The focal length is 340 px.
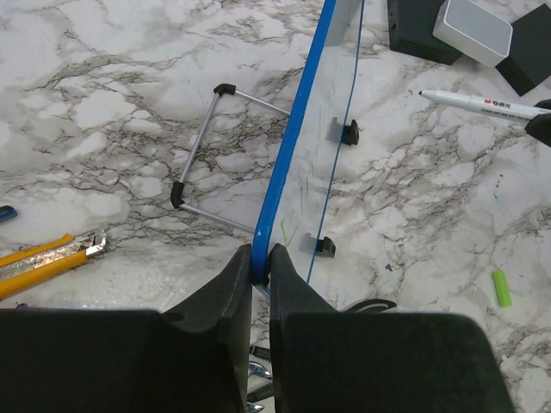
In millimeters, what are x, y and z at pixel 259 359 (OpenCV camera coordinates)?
(-17, 137, 311)

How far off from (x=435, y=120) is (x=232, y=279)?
0.44 m

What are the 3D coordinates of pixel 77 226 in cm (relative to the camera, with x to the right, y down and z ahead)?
(-18.3, 1.5, 30.6)

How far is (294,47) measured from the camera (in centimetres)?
42.6

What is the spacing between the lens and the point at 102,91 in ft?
1.14

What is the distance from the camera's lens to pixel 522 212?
0.44 metres

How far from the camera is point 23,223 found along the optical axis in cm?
29.6

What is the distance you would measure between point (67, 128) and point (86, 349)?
1.193 ft

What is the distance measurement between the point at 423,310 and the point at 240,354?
332mm

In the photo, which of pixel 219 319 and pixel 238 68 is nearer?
pixel 219 319

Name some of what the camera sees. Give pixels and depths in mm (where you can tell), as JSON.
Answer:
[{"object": "marker", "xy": [478, 103], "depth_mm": 208}, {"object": "yellow knife", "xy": [43, 259], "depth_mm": 282}, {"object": "board", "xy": [297, 146]}]

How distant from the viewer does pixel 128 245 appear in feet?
1.02

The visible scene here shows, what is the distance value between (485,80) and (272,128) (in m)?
0.35

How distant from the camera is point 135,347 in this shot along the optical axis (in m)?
0.03

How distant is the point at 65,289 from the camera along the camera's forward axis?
0.29m

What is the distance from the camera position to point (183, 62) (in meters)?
0.38

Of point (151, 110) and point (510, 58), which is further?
point (510, 58)

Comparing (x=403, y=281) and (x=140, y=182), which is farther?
(x=403, y=281)
